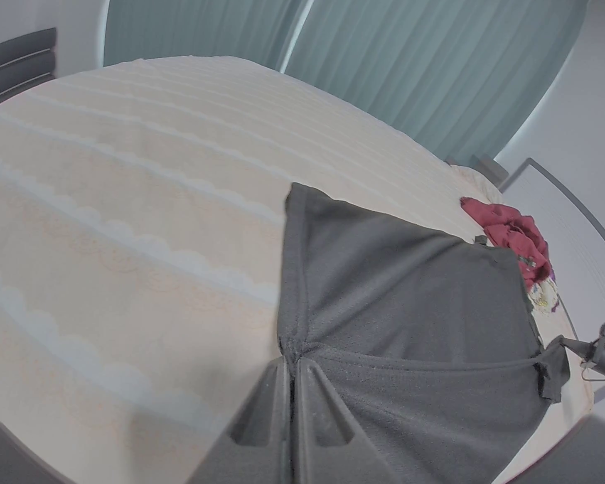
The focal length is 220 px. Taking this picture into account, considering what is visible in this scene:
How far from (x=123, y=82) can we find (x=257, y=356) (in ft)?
1.73

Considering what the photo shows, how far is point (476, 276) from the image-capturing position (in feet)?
0.86

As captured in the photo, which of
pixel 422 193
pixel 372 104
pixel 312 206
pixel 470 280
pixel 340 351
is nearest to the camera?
pixel 340 351

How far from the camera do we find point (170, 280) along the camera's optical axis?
0.11 metres

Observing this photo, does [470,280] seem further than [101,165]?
Yes

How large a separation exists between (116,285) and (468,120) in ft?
6.93

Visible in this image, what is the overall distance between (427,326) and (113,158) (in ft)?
1.07

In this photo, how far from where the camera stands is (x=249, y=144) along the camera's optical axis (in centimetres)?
26.6

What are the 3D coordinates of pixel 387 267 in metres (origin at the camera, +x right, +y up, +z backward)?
(0.079, -0.024, -0.194)

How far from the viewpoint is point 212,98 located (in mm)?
346

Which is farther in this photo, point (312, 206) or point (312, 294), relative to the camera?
point (312, 206)

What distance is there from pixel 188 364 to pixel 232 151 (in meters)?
0.23

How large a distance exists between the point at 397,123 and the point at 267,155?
158.5cm

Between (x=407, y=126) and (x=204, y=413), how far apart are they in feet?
6.09

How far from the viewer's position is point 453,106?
50.10 inches

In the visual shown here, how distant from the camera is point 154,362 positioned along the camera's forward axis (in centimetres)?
8.2

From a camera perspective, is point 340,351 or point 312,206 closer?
point 340,351

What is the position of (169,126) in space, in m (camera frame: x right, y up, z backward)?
(-0.165, 0.149, -0.226)

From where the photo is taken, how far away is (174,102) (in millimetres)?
280

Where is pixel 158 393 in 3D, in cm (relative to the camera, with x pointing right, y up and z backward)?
(-6.6, -7.0, -7.4)

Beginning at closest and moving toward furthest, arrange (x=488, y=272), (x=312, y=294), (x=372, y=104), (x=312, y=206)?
1. (x=312, y=294)
2. (x=312, y=206)
3. (x=488, y=272)
4. (x=372, y=104)

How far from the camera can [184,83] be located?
365 mm

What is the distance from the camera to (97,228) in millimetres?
109
